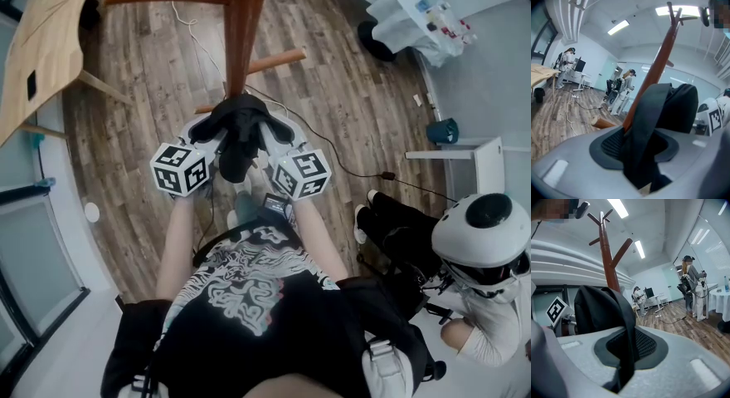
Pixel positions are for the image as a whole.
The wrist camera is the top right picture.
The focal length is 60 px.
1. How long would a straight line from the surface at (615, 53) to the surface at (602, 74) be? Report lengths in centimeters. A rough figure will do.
170 centimeters.
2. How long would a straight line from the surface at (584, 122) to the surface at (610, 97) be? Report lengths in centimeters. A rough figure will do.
108 centimeters.
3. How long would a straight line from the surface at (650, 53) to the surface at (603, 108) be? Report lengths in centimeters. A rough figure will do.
338 centimeters.
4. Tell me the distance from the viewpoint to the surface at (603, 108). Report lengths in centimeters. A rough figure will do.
210 centimeters.
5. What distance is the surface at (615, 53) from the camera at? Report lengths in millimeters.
3372 millimeters.
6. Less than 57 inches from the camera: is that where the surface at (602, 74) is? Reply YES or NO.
NO.
